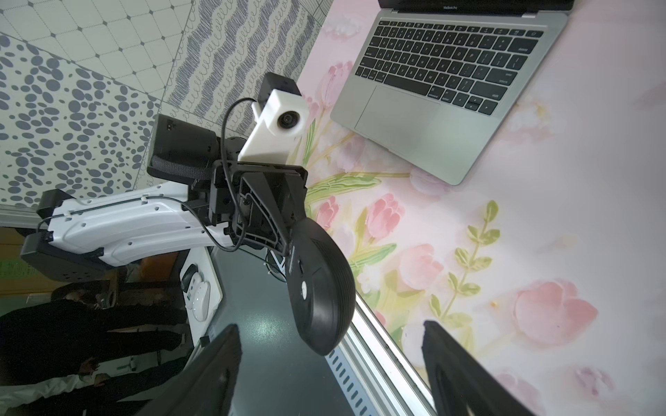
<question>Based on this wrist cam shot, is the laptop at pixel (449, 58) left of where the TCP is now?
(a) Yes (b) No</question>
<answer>(b)</answer>
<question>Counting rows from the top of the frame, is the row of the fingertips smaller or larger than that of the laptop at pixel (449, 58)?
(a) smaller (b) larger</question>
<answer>(b)</answer>
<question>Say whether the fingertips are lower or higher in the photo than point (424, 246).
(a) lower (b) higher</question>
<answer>(a)</answer>
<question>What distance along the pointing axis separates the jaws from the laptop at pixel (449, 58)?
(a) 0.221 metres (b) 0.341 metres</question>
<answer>(b)</answer>
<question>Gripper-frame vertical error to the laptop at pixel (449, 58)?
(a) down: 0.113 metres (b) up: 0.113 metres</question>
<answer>(b)</answer>
